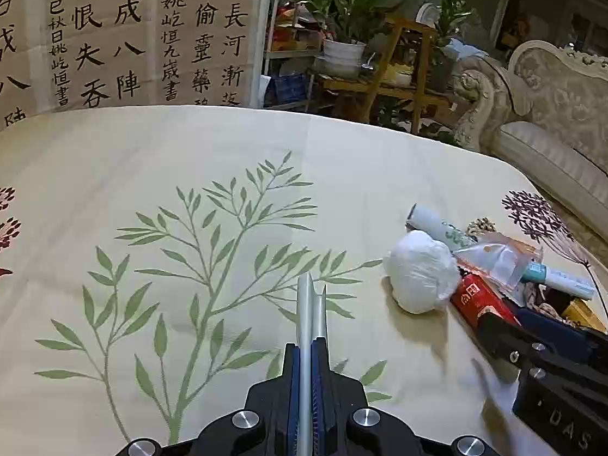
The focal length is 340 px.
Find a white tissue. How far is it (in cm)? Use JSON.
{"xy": [423, 272], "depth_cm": 17.0}
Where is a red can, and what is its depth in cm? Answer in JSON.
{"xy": [474, 299], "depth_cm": 18.1}
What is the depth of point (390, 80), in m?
1.069
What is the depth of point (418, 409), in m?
0.147
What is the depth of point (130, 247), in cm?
19.2
